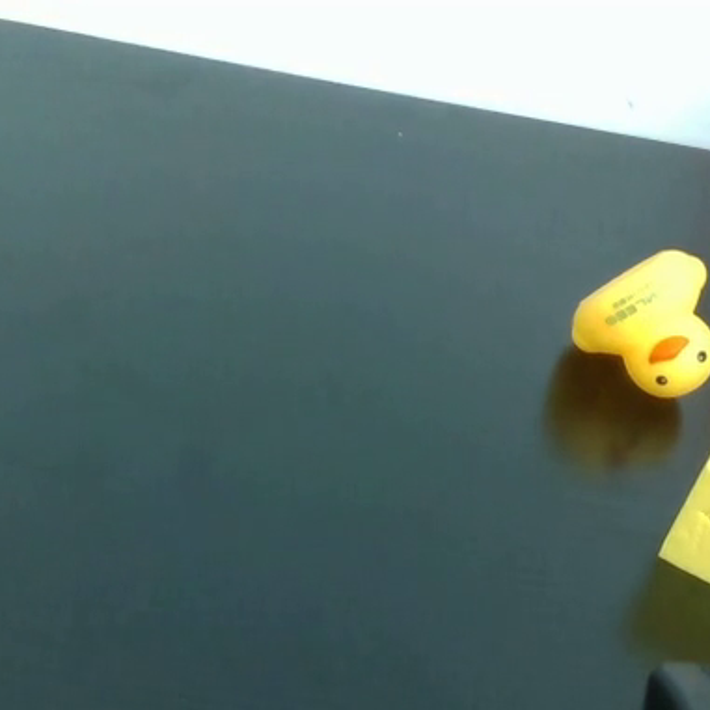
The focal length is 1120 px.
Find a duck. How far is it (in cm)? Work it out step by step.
Position in the image: (640, 317)
Endpoints: (621, 274), (691, 390)
Size in pixels = √((691 - 621)² + (390 - 274)²) = 135 px
True size ≈ 4.9 cm
Distance from the camera = focal length × true size / size in pixels = 1120 × 4.9 / 135 = 40.7 cm
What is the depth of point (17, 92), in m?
0.497
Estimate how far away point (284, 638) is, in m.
0.288
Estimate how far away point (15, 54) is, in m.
0.526
